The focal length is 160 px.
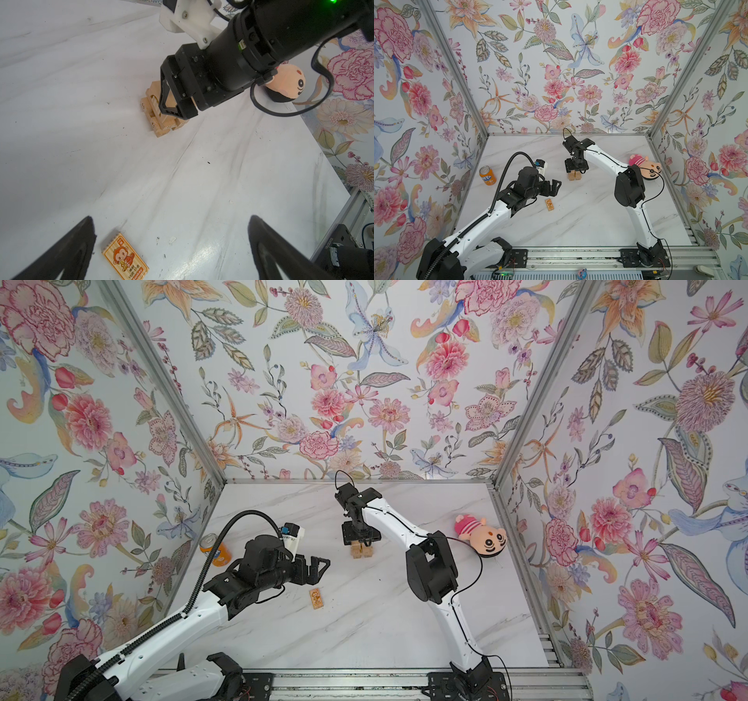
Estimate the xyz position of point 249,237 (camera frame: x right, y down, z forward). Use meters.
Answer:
(0.038, 0.056, 0.101)

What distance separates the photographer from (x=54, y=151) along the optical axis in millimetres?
212

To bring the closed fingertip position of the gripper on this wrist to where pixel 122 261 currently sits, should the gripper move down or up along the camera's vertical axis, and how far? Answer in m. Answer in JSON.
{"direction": "down", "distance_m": 0.098}

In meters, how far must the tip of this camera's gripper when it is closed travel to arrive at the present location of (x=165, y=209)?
0.177

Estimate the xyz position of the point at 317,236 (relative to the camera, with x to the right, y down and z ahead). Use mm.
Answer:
(306, 213, 409)

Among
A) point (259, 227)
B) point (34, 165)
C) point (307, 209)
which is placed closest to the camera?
point (259, 227)

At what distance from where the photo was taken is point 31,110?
0.214 metres

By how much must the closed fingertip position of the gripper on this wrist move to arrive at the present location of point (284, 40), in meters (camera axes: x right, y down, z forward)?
(0.082, -0.118, 0.028)

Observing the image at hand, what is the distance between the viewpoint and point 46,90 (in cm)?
23.3

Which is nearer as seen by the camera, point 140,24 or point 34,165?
point 34,165

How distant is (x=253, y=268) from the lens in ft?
0.987

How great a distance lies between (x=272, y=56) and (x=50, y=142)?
290 millimetres

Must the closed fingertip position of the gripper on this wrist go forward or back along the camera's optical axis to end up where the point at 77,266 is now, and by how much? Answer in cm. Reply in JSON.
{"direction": "back", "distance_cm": 1.8}

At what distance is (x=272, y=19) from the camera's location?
0.120 m

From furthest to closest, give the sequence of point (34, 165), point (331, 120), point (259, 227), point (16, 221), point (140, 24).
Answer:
point (331, 120)
point (140, 24)
point (34, 165)
point (16, 221)
point (259, 227)

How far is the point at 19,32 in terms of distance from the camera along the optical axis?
24.3 centimetres

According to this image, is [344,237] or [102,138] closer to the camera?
[102,138]

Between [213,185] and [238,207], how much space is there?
0.224ft

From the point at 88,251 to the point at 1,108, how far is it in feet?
0.846

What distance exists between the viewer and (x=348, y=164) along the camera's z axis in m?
0.598

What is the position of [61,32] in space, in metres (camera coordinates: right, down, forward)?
(-0.245, -0.196, 0.279)

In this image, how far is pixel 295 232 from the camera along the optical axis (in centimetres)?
38.0

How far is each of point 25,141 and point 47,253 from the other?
0.720ft

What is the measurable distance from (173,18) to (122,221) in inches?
10.24

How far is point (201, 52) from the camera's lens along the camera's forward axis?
171mm

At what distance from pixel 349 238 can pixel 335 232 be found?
47 millimetres

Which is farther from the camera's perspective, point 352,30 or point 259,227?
point 352,30
